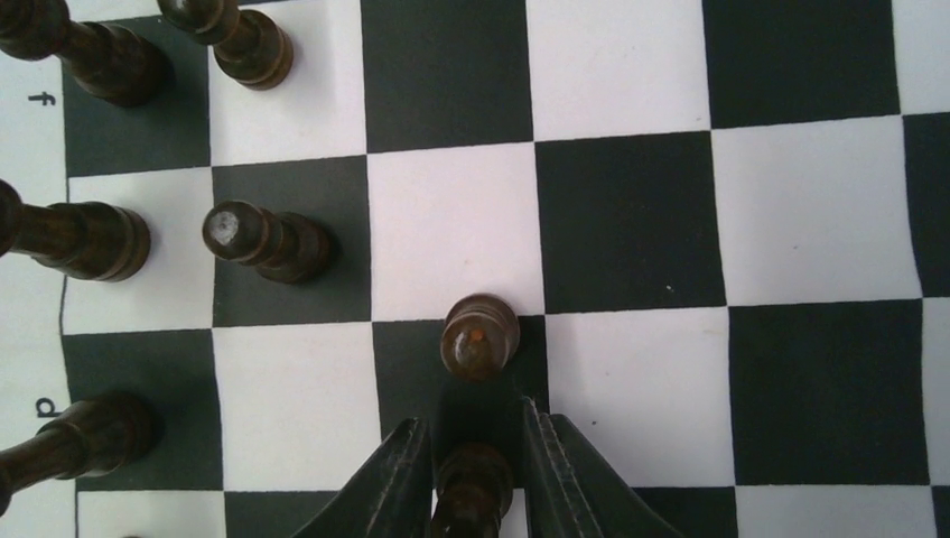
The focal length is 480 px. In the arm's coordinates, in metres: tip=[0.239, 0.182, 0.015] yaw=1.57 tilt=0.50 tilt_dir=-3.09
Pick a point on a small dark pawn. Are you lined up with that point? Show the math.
Small dark pawn: pixel (278, 243)
Where the gripper would land: (487, 437)
Offset right in the image ≈ -0.037 m
Offset up in the image ≈ 0.040 m
Image right, in the arm's axes = (cos(yaw), sin(yaw)) = (cos(1.57), sin(1.57)) = (0.001, 1.000)
Image up, in the arm's axes = (-sin(yaw), cos(yaw)) = (-1.000, 0.001)
Move = offset right · image right + offset up · image up = -0.037 · (0.001, 1.000) + 0.040 · (-1.000, 0.001) = (-0.040, -0.037) m
Target = tip + move = (0.239, 0.182) + (-0.040, -0.037) = (0.199, 0.145) m
Distance to move = √((-0.040)² + (-0.037)²) = 0.054 m
Lined up (within 0.02 m)? 0.054 ≥ 0.02, so no
